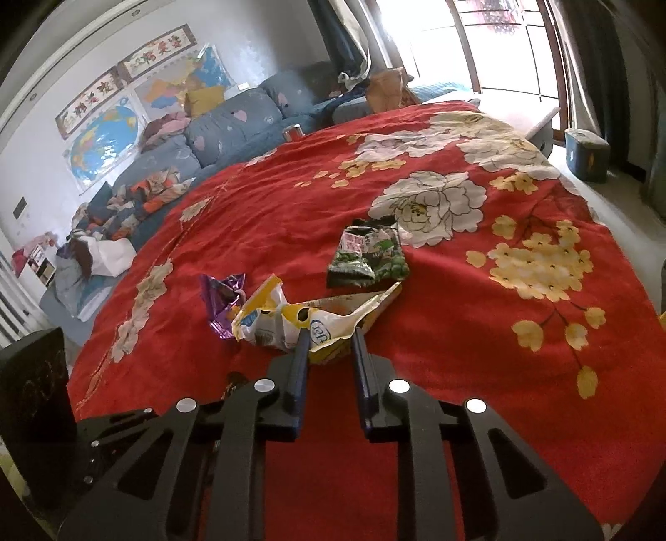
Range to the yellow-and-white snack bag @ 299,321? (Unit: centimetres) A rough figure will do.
~13 centimetres
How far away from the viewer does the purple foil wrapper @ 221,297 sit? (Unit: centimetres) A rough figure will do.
~19 centimetres
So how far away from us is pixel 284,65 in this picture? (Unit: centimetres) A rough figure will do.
~223 centimetres
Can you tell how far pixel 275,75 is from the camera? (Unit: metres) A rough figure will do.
~2.12 metres
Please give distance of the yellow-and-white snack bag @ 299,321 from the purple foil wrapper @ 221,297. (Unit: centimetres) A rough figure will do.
~9 centimetres
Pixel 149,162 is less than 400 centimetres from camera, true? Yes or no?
Yes
